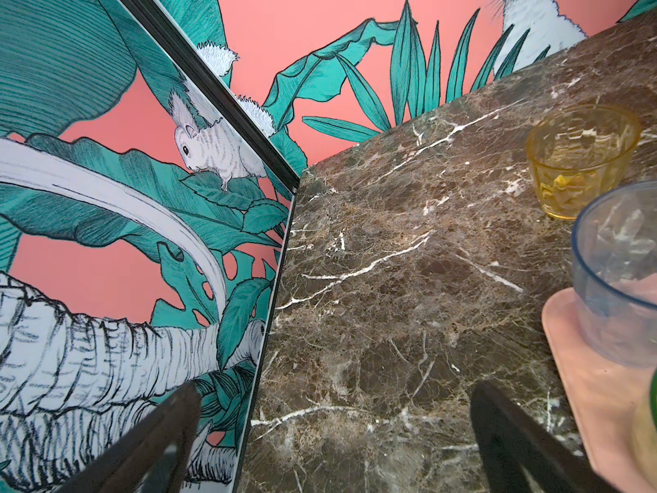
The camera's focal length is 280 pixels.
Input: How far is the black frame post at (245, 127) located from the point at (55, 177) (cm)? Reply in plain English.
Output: From the black frame post at (245, 127) to the point at (55, 177) it is 35.4 centimeters.
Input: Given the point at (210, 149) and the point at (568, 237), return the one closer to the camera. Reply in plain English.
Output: Of the point at (568, 237) and the point at (210, 149), the one nearer the lens is the point at (568, 237).
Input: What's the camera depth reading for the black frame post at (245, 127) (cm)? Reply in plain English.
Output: From the lens, the black frame post at (245, 127) is about 59.9 centimeters away.
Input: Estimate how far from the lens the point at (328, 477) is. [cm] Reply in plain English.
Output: By my estimate, the point at (328, 477) is 31.7 centimeters from the camera.
